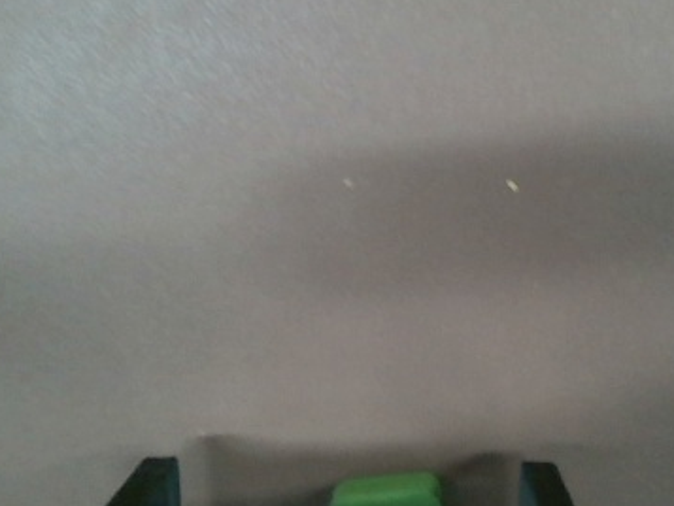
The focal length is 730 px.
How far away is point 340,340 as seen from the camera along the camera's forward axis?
15.8cm

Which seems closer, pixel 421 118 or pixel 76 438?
pixel 421 118

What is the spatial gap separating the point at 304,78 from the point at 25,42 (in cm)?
5.9

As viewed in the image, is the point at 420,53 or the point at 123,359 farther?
the point at 123,359

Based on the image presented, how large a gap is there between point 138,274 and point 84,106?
0.04m

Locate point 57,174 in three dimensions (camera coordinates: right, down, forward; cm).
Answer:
(-5.9, -1.7, 16.1)

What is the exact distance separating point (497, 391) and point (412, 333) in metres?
0.02

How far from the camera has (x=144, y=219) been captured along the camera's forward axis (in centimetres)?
16.0

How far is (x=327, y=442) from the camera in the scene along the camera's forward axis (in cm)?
16.3

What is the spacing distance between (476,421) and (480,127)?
0.207ft

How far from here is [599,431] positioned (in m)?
0.15

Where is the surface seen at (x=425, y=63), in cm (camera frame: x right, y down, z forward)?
(1.8, -3.8, 14.5)

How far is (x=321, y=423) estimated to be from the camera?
16.2 cm

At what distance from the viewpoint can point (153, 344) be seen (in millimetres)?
165

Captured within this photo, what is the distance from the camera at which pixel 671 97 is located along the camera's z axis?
139 mm

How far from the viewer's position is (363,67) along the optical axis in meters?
0.15

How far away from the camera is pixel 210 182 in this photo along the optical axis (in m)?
0.16

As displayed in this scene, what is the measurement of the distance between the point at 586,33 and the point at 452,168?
0.04 m

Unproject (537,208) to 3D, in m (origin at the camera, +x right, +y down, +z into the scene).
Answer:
(0.041, -0.009, 0.147)
